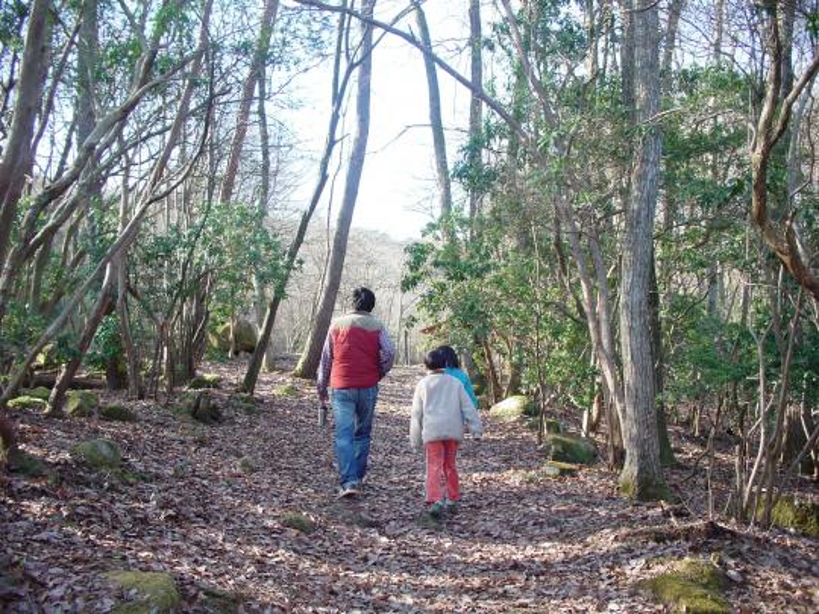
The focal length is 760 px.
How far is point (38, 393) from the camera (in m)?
10.406
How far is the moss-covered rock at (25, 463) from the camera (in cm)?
619.1
